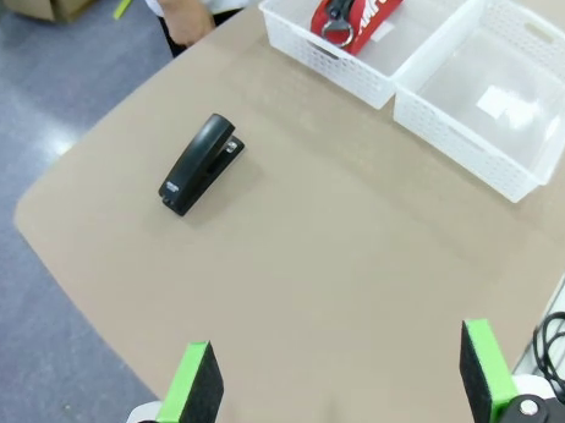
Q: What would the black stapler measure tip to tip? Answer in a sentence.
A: The span of the black stapler along its longest direction is 11.6 centimeters.
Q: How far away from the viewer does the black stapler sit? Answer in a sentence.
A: The photo places the black stapler at a depth of 48.8 centimeters.
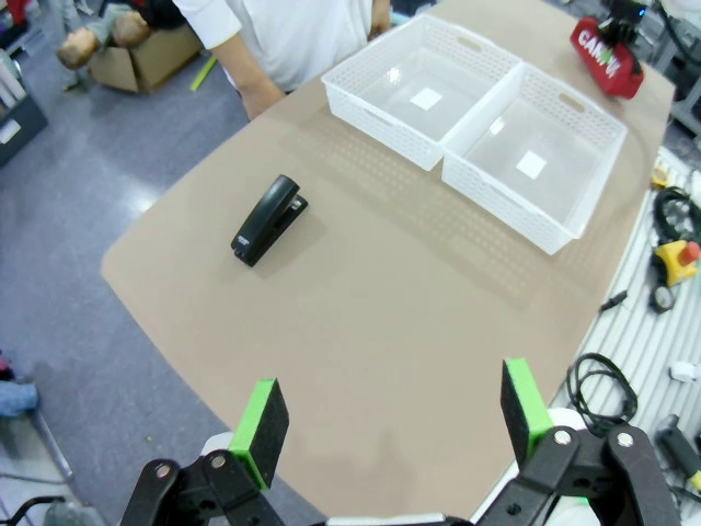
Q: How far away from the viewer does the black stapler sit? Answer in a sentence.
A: The photo places the black stapler at a depth of 48.7 centimeters.
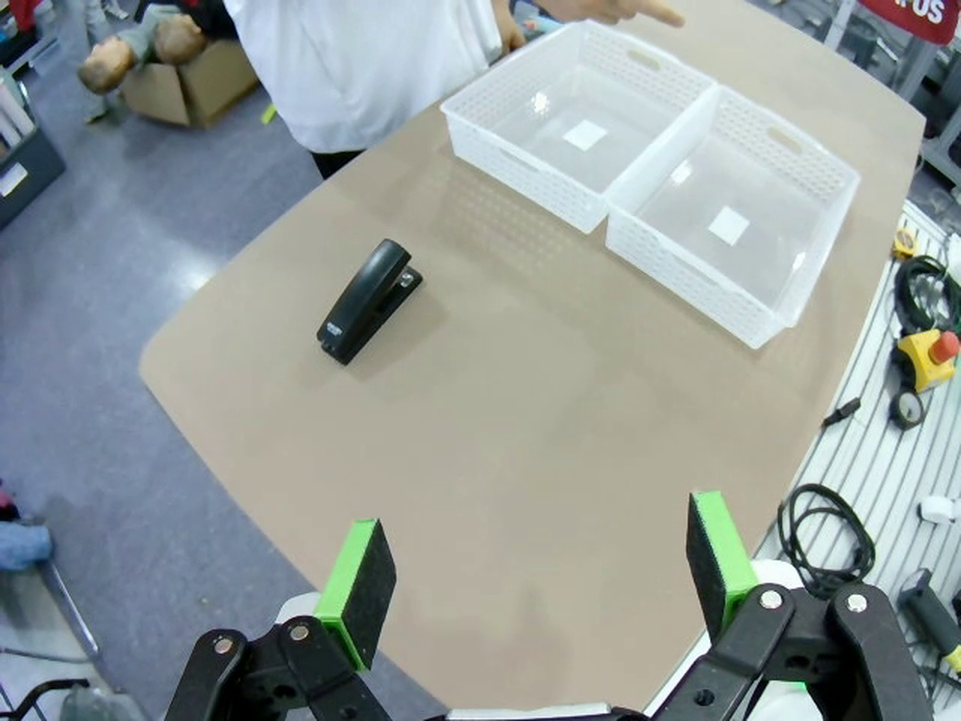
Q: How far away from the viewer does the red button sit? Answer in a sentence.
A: The photo places the red button at a depth of 55.7 centimeters.
